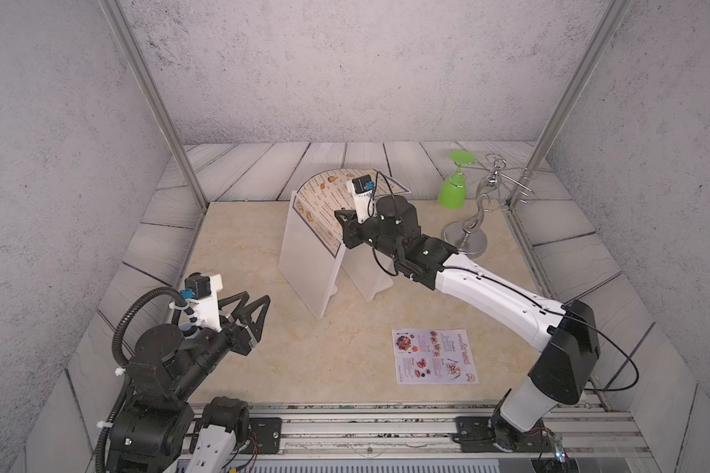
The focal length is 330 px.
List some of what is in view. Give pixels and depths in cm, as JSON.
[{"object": "silver wire glass holder", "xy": [509, 186], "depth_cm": 91.3}, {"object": "small pink food menu", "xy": [436, 355], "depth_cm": 87.1}, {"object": "aluminium base rail frame", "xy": [405, 431], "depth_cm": 75.8}, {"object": "green plastic wine glass", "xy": [452, 189], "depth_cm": 102.9}]
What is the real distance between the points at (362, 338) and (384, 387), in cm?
13.6
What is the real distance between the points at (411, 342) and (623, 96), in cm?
80.3
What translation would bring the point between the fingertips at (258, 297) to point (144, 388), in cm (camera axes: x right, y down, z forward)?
-10.0, 7.8, -18.9
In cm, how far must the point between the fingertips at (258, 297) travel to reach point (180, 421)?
22.9
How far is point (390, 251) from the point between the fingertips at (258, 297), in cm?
26.1
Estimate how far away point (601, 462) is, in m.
0.723
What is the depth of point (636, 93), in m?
0.749
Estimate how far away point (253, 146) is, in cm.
109.1
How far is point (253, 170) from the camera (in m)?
1.161
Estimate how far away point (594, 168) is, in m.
0.881
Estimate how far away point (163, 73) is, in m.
0.903
